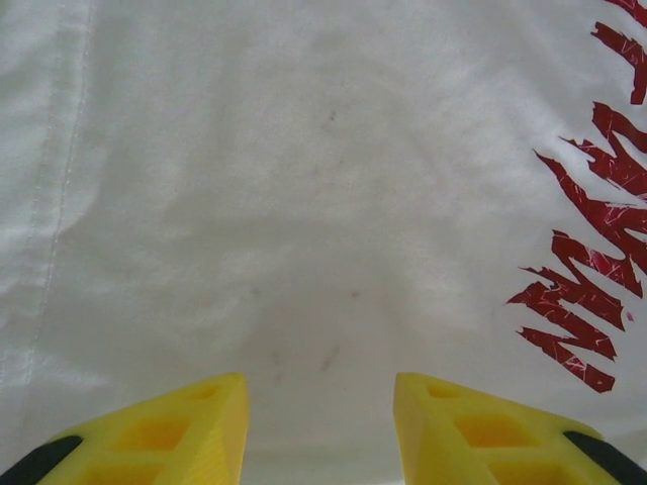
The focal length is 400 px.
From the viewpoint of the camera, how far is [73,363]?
11.3cm

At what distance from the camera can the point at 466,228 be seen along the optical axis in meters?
0.140

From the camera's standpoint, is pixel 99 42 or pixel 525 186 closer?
pixel 99 42

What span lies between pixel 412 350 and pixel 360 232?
4.6 cm

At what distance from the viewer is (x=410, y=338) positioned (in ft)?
0.455

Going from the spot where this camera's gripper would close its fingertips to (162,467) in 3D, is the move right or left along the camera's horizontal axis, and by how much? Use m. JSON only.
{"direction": "left", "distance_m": 0.023}

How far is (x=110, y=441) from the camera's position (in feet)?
0.205

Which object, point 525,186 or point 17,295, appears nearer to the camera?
point 17,295

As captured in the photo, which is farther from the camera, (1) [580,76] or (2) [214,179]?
(1) [580,76]

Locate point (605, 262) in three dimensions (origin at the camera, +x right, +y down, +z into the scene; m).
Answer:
(0.115, 0.007, 0.157)

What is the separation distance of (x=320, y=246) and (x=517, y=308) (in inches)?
3.17

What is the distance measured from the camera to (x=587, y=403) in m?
0.162

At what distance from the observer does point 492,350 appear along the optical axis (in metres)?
0.147

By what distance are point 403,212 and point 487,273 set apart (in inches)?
1.59

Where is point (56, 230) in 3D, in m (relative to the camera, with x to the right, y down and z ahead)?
(-0.072, -0.004, 0.109)

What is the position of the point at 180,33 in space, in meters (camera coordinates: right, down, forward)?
(-0.039, -0.060, 0.111)

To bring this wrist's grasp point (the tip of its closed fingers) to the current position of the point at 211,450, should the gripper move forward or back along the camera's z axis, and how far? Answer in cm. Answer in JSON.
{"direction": "back", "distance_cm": 2.7}

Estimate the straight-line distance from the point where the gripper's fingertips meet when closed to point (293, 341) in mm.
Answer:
37

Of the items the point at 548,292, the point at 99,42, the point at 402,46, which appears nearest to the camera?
the point at 99,42

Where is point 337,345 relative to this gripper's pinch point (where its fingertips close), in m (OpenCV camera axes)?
(0.006, -0.001, 0.039)

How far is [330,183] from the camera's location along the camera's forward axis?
4.98 inches

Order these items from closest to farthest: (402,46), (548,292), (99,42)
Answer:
(99,42), (402,46), (548,292)

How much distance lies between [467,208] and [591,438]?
8.9 centimetres

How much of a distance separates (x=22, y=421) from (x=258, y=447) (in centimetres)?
6.9

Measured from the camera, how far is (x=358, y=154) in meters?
0.128

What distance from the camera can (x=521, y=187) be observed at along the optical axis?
5.66 inches

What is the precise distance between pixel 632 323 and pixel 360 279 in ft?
0.403
